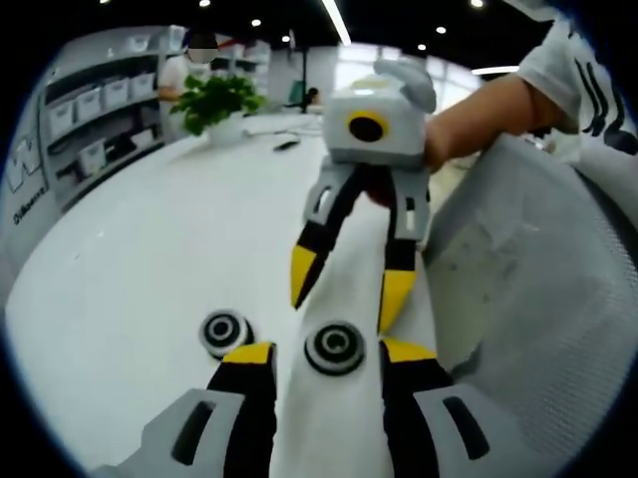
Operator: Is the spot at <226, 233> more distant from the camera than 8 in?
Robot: Yep
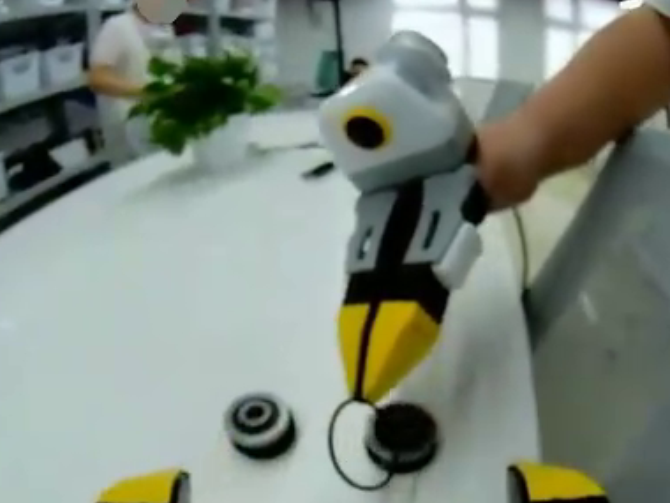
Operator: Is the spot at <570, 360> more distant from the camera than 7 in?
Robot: Yep
